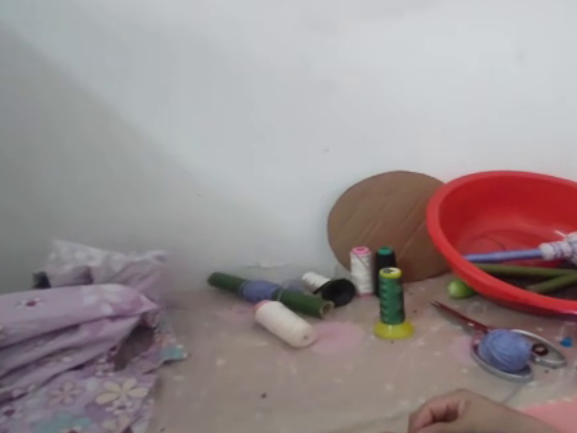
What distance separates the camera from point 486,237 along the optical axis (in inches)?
31.37

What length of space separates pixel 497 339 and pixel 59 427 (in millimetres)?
466

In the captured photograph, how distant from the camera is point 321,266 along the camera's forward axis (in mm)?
833

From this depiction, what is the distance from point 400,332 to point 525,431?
287 mm

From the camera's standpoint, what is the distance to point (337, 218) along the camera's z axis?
773 mm

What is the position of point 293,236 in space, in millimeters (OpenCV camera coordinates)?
(13, 51, 838)

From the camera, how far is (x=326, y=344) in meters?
0.608

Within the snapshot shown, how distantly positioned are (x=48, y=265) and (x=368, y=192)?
0.502 metres

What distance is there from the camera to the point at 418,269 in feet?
2.706

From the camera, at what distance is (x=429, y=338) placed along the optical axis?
1.914 ft

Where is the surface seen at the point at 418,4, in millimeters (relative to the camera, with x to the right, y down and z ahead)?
(248, -545, 745)

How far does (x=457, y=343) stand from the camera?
558mm

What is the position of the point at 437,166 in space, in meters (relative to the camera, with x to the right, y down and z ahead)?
(0.296, -0.132, 0.787)

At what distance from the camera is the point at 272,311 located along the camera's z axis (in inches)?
26.05

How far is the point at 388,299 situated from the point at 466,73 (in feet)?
1.972

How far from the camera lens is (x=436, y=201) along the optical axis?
2.127ft
